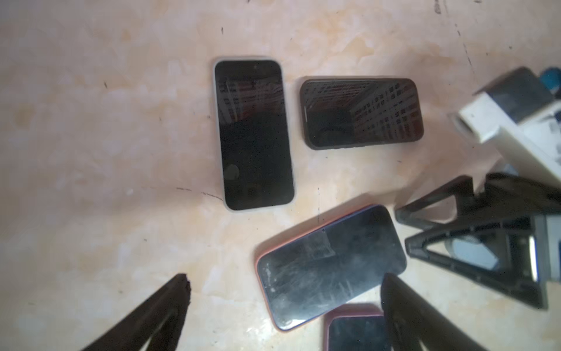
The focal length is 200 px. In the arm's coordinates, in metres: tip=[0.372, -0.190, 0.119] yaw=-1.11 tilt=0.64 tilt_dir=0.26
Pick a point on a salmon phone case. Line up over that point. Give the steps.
Salmon phone case: pixel (259, 271)
Spot straight below the gripper: (266, 244)
Gap right in the image ≈ -0.008 m
Gap up in the image ≈ -0.022 m
Image right, in the arm's axes = (cos(yaw), sin(yaw)) = (cos(-1.11), sin(-1.11)) = (0.445, -0.896)
Image up, in the arm's axes = (-sin(yaw), cos(yaw)) = (0.896, 0.445)
Move = gap right × image right + gap up × image up = -0.008 × (0.445, -0.896) + (-0.022) × (0.896, 0.445) = (-0.023, -0.003) m
Goal = tip + move = (0.372, -0.190) + (-0.023, -0.003) = (0.349, -0.193) m
Distance to move = √((-0.023)² + (-0.003)²) = 0.023 m
Lined up already (within 0.02 m)? 0.023 ≥ 0.02, so no
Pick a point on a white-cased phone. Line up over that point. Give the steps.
White-cased phone: pixel (253, 134)
Spot straight below the gripper: (266, 244)
Gap right in the image ≈ -0.015 m
Gap up in the image ≈ 0.105 m
Image right, in the arm's axes = (cos(yaw), sin(yaw)) = (cos(-1.11), sin(-1.11)) = (0.445, -0.896)
Image up, in the arm's axes = (-sin(yaw), cos(yaw)) = (0.896, 0.445)
Move = gap right × image right + gap up × image up = -0.015 × (0.445, -0.896) + 0.105 × (0.896, 0.445) = (0.087, 0.060) m
Goal = tip + move = (0.372, -0.190) + (0.087, 0.060) = (0.459, -0.130) m
Distance to move = √(0.087² + 0.060²) = 0.106 m
Lined up already (within 0.02 m)? 0.106 ≥ 0.02, so no
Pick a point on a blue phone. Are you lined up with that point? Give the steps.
Blue phone: pixel (331, 267)
Spot straight below the gripper: (266, 244)
Gap right in the image ≈ 0.066 m
Gap up in the image ≈ -0.022 m
Image right, in the arm's axes = (cos(yaw), sin(yaw)) = (cos(-1.11), sin(-1.11)) = (0.445, -0.896)
Image up, in the arm's axes = (-sin(yaw), cos(yaw)) = (0.896, 0.445)
Move = gap right × image right + gap up × image up = 0.066 × (0.445, -0.896) + (-0.022) × (0.896, 0.445) = (0.010, -0.069) m
Goal = tip + move = (0.372, -0.190) + (0.010, -0.069) = (0.382, -0.259) m
Distance to move = √(0.010² + (-0.069)²) = 0.070 m
Lined up (within 0.02 m)? 0.070 ≥ 0.02, so no
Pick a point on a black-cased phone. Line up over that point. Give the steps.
Black-cased phone: pixel (361, 112)
Spot straight below the gripper: (266, 244)
Gap right in the image ≈ 0.106 m
Gap up in the image ≈ 0.136 m
Image right, in the arm's axes = (cos(yaw), sin(yaw)) = (cos(-1.11), sin(-1.11)) = (0.445, -0.896)
Image up, in the arm's axes = (-sin(yaw), cos(yaw)) = (0.896, 0.445)
Move = gap right × image right + gap up × image up = 0.106 × (0.445, -0.896) + 0.136 × (0.896, 0.445) = (0.169, -0.034) m
Goal = tip + move = (0.372, -0.190) + (0.169, -0.034) = (0.541, -0.224) m
Distance to move = √(0.169² + (-0.034)²) = 0.172 m
Lined up already (within 0.02 m)? 0.172 ≥ 0.02, so no
